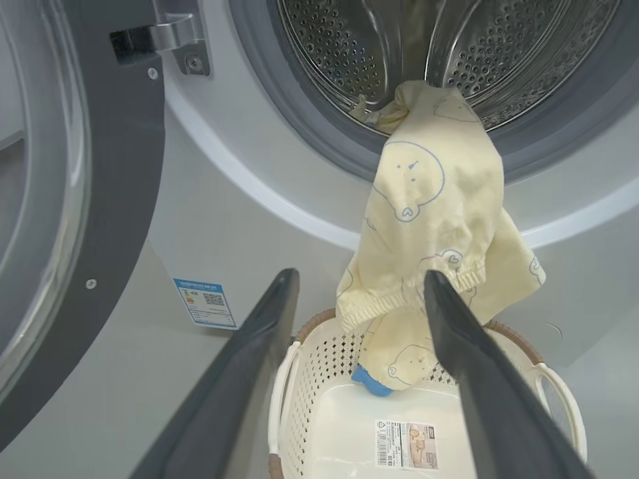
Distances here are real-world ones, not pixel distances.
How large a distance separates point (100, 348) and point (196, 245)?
270 mm

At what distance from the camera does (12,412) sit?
225 mm

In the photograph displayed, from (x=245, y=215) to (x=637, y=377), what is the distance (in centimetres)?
65.4

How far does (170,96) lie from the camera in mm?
279

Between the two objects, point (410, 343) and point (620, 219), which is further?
point (410, 343)

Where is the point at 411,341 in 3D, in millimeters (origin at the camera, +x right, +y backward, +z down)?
(119, -413, 132)

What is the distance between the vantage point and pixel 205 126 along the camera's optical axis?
11.90 inches

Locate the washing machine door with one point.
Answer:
(116, 199)

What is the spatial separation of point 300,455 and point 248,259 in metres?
0.25

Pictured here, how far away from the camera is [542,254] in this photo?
12.33 inches

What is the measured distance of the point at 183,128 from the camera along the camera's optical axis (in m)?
0.29

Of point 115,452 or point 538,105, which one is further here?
point 115,452

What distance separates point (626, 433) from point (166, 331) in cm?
69.9

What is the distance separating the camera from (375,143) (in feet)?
1.03

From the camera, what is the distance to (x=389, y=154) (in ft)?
0.94

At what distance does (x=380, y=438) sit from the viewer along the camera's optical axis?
42.2 centimetres

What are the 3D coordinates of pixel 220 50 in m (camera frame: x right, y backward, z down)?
(-0.077, -0.261, -0.149)
